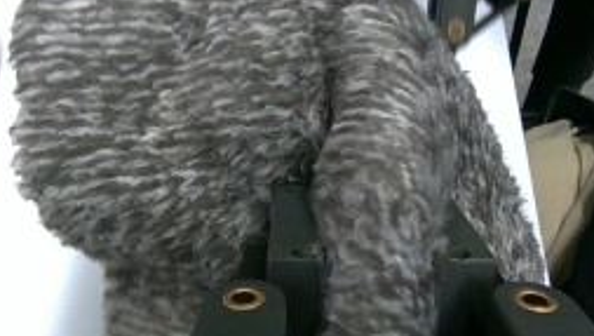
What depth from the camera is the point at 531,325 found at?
64 mm

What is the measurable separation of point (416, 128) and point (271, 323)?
4.0 centimetres

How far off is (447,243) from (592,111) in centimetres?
39.7

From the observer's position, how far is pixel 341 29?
93mm

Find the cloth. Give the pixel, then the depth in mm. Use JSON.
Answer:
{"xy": [285, 113], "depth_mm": 96}

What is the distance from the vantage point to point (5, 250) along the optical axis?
24.5 centimetres

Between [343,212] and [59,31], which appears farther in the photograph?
[59,31]

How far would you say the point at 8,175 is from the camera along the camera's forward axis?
0.857 feet

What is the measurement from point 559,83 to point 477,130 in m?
0.49

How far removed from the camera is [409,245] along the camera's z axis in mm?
76

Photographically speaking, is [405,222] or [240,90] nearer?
[405,222]

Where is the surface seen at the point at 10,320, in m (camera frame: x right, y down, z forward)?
(-0.129, 0.069, 0.230)

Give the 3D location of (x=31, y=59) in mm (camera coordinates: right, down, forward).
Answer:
(-52, -21, 101)

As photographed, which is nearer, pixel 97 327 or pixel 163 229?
pixel 163 229

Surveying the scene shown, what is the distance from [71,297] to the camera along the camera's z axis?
0.772ft

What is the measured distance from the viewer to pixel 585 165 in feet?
1.25

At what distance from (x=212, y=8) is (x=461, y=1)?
7.8 centimetres

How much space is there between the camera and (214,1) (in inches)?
4.03
